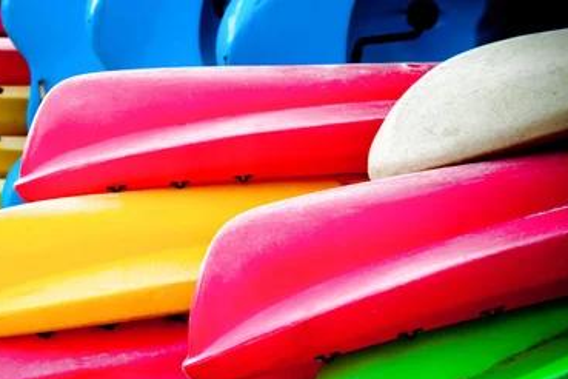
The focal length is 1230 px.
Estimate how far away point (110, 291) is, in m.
3.26
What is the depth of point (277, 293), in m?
2.91
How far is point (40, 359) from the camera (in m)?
3.40
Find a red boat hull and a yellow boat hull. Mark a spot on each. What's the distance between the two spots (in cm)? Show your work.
Red boat hull: at (208, 127), depth ≈ 346.9 cm
Yellow boat hull: at (93, 259), depth ≈ 334.1 cm
Difference across the image ≈ 49.4 cm
Depth difference = 346.9 - 334.1 = 12.8 cm
Total distance = √(difference across the image² + depth difference²) = √(49.4² + 12.8²) = 51.0 cm
